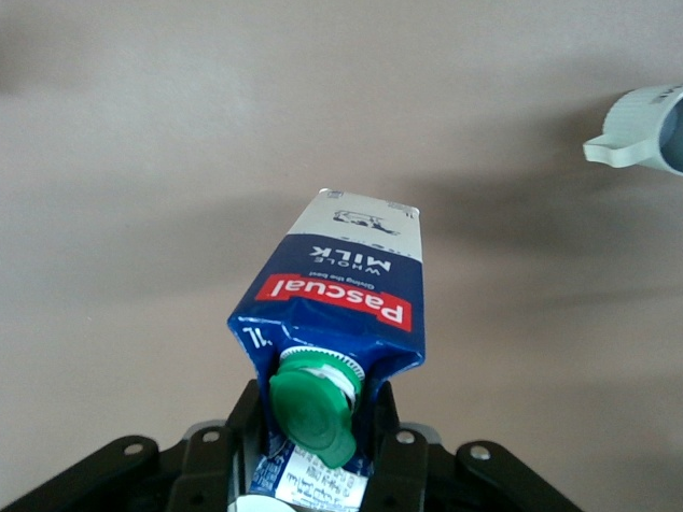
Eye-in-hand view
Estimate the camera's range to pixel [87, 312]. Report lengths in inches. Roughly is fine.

23 inches

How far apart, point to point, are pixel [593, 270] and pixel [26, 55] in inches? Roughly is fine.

28 inches

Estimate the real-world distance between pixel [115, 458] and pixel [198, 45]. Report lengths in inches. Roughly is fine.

18 inches

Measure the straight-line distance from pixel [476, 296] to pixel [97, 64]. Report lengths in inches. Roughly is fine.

21 inches

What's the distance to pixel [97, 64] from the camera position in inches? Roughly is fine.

18 inches

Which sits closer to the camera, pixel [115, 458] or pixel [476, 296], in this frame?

pixel [115, 458]

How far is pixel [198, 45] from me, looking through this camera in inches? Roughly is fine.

18 inches

